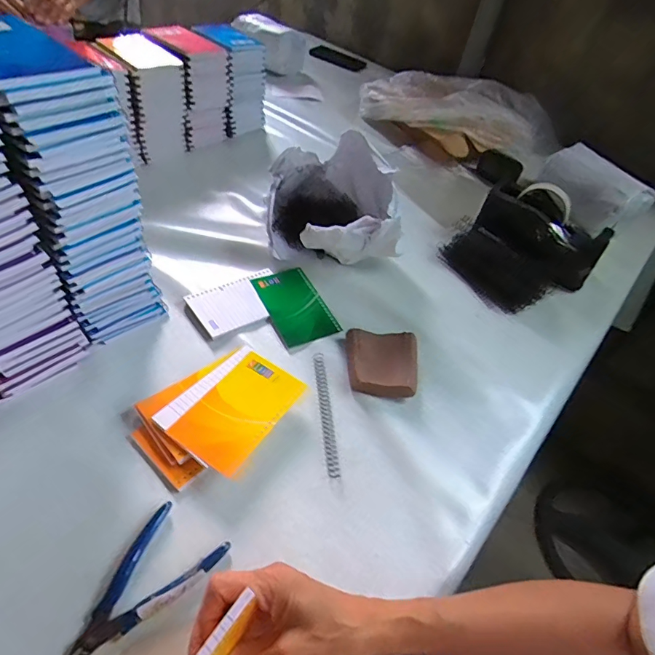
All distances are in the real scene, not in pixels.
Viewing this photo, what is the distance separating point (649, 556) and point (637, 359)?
2.034 ft

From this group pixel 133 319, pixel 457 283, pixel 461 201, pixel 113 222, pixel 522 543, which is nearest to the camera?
pixel 113 222

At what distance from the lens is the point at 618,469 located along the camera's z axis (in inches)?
60.60

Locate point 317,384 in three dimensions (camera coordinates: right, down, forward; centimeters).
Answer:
(-1.1, 6.7, 49.7)

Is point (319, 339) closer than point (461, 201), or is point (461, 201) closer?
point (319, 339)

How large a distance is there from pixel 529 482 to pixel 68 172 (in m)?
1.522

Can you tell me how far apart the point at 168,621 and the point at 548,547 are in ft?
4.398

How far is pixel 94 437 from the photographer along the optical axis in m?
0.427

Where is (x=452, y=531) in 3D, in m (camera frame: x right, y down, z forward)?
(0.119, 0.194, 0.406)

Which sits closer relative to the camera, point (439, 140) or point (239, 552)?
point (239, 552)

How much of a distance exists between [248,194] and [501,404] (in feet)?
1.814

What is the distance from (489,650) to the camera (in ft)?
1.049

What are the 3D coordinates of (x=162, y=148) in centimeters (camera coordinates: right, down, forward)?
(-30.2, -32.7, 78.2)

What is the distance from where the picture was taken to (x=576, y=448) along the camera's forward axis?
63.08 inches

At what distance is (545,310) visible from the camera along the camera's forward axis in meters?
0.653

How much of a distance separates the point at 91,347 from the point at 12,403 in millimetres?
92

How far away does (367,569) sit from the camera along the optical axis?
379mm

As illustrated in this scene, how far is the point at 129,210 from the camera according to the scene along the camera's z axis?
439 mm

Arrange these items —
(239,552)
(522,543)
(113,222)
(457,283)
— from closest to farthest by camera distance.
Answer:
1. (239,552)
2. (113,222)
3. (457,283)
4. (522,543)

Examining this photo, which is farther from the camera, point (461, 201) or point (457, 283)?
point (461, 201)

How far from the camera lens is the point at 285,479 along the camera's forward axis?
0.422m

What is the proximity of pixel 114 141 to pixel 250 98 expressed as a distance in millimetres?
577

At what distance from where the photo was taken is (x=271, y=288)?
0.592 metres
